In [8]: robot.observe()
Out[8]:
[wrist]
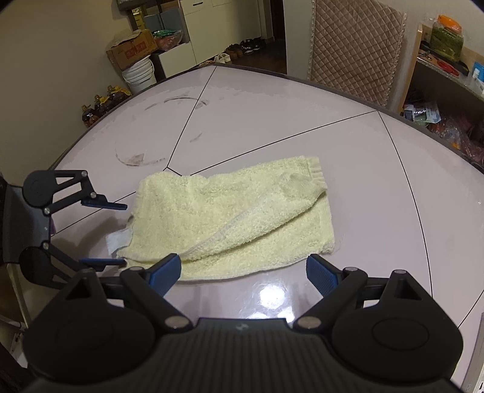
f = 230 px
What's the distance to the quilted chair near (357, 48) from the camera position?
~71 cm.
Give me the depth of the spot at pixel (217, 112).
~40 cm.
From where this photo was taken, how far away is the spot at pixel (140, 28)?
~153 cm.
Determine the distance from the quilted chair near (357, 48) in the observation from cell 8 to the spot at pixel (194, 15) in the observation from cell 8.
~172 cm.
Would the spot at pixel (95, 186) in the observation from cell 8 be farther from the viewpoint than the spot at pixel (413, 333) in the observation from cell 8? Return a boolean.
True
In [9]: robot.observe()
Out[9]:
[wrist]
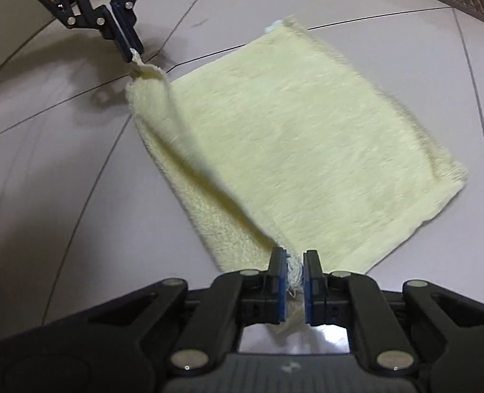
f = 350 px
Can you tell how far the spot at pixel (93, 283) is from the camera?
~27 cm.
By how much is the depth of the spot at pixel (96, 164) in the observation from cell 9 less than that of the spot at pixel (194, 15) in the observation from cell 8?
123 cm.
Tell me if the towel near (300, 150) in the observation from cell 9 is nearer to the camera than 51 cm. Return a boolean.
True
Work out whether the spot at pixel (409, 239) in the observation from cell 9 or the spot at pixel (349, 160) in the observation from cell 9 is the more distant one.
The spot at pixel (349, 160) in the observation from cell 9.
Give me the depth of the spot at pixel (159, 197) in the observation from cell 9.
~29 cm.
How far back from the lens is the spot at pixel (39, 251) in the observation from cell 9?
~29 cm.
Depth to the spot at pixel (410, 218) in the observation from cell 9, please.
~24 cm.
